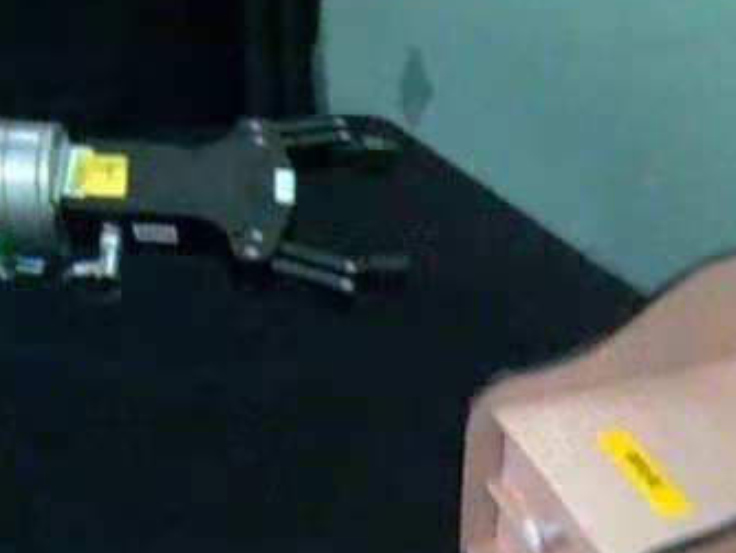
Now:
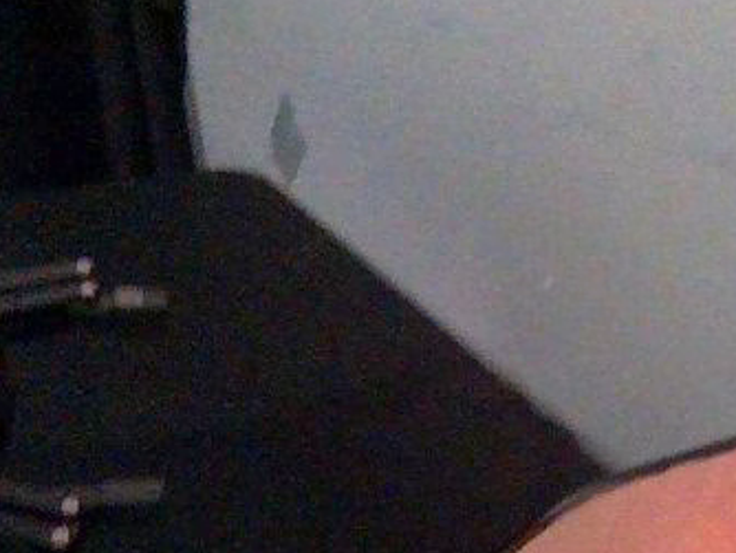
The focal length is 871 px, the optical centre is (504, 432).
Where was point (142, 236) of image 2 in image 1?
hidden
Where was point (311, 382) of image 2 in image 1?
[452, 266]
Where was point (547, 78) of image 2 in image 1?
[653, 9]
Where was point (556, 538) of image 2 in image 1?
[684, 295]
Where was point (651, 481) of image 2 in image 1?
out of view
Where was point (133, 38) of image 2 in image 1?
[274, 4]
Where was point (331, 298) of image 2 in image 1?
[458, 209]
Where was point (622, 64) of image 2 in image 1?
out of view
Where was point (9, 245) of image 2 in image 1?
hidden
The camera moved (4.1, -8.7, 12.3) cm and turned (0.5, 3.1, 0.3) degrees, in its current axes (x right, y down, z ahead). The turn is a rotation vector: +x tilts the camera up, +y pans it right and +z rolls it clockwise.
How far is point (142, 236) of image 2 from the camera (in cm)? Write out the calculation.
In image 1: hidden, so can't triangulate
Depth: about 65.5 cm
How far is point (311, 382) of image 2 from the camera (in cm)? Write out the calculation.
In image 1: (452, 266)
Lens distortion: small
Corrected for the turn = (452, 266) rotated by (-0.5, -3.1, -0.3) degrees = (404, 273)
Parallax in y = 273 - 382 = -109 px
Pixels from centre = 273 - 432 = -159 px
Depth = (focal length * move down - pixels from centre * move ahead) / parallax = (871 * (-8.7) - (-159) * 12.3) / (-109) = (-7577.7 - (-1955.7)) / (-109) = -5622 / (-109) = 51.6 cm
